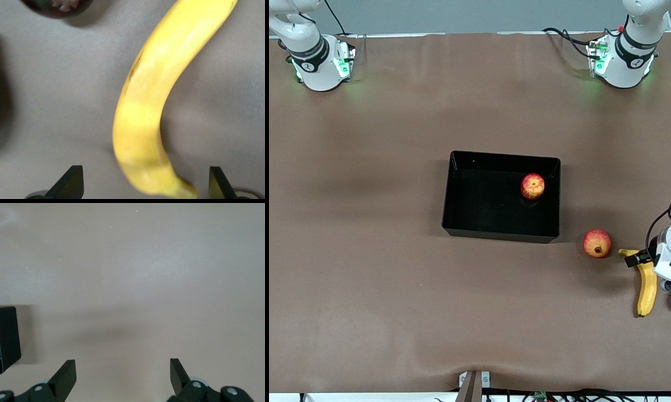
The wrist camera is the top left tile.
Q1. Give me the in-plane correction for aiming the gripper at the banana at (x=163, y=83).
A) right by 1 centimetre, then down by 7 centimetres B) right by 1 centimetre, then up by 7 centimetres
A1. B)

